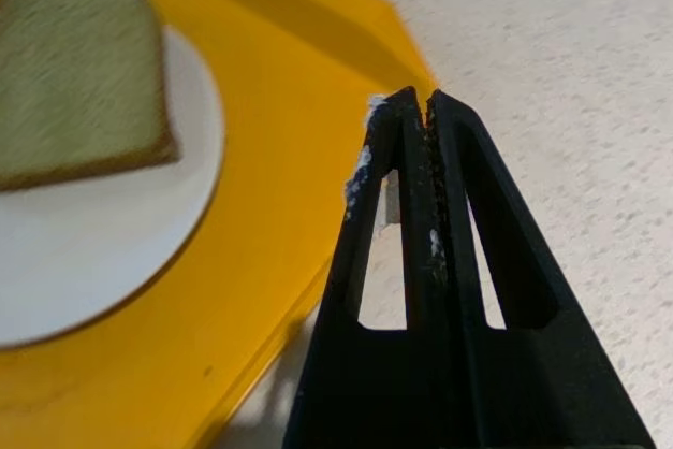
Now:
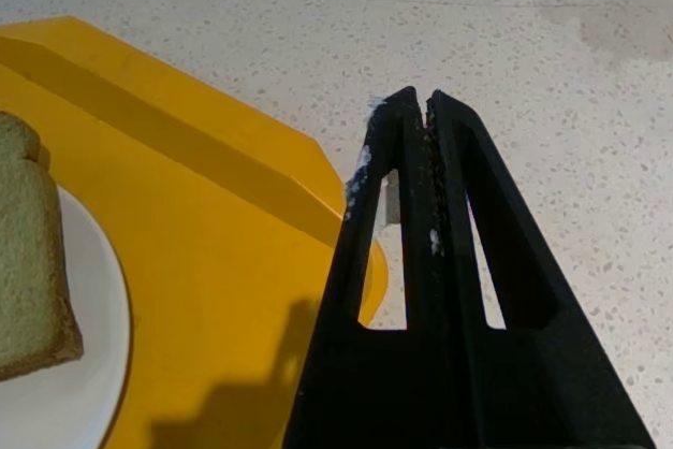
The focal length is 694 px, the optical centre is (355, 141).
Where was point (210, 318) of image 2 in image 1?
[290, 144]
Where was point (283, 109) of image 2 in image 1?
out of view
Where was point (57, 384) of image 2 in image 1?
[158, 180]
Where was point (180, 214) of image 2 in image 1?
[267, 61]
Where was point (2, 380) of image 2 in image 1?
[112, 175]
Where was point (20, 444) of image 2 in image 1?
[126, 224]
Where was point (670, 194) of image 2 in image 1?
out of view
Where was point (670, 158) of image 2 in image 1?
out of view
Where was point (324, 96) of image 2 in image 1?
out of view
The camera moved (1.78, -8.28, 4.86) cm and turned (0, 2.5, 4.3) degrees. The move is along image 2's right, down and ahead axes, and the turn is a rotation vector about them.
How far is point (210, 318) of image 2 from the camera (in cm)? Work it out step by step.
Match in image 1: (290, 144)
Lens distortion: small
Corrected for the turn = (290, 144) rotated by (0, -2.5, -4.3) degrees = (260, 150)
Parallax in y = 150 − 318 = -168 px
Pixels from centre = 150 − 141 = 9 px
Depth = (focal length × move down − pixels from centre × move ahead) / parallax = (694 × (-8.28) − 9 × 4.86) / (-168) = (-5746.32 − 43.74) / (-168) = -5790.06 / (-168) = 34.5 cm
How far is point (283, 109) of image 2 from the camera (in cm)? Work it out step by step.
Match in image 1: out of view, so can't triangulate
Depth by eye ≈ 40.2 cm
